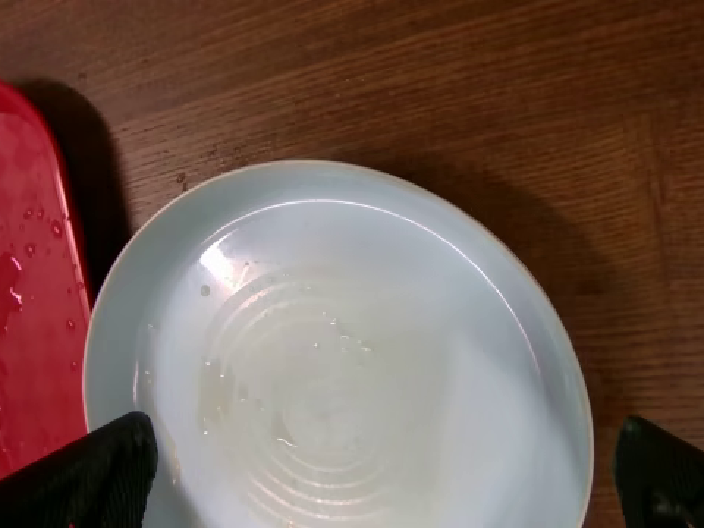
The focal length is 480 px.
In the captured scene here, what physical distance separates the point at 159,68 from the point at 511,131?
0.144m

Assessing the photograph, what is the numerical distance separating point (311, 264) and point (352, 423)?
62 mm

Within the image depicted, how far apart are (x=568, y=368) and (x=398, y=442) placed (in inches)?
2.76

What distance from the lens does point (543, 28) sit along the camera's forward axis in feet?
0.503

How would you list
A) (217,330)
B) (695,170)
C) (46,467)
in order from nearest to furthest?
(46,467), (695,170), (217,330)

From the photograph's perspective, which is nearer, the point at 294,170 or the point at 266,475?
the point at 294,170

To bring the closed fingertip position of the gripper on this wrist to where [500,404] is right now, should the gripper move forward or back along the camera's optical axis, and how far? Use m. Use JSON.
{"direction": "forward", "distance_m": 0.068}

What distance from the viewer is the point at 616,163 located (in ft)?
0.492

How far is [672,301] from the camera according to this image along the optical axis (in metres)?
0.149

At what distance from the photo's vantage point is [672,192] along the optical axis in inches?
5.73

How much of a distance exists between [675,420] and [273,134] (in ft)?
0.579

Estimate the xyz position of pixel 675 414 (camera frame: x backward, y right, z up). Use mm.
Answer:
(-152, 109, -51)

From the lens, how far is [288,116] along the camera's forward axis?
0.184 m

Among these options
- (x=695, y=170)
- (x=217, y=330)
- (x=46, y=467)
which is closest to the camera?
(x=46, y=467)

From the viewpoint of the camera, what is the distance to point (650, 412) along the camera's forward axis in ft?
0.506

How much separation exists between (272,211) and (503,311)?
89mm

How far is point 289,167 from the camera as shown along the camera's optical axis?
154 mm

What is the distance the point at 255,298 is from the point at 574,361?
4.53 inches

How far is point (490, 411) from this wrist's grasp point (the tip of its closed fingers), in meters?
0.084

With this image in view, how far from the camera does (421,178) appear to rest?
17.1 centimetres

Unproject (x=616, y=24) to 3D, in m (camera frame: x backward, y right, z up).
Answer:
(-0.146, 0.085, 0.077)

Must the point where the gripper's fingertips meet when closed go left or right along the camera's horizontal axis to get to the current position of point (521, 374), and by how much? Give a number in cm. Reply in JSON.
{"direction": "right", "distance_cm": 5.1}

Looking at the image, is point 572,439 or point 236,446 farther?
point 236,446

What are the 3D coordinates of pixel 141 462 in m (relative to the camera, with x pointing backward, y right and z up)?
(-0.093, -0.040, -0.038)

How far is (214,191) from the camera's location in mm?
164

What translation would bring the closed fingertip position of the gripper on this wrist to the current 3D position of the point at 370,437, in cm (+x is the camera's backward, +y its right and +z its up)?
(-8.6, 0.1, -3.2)
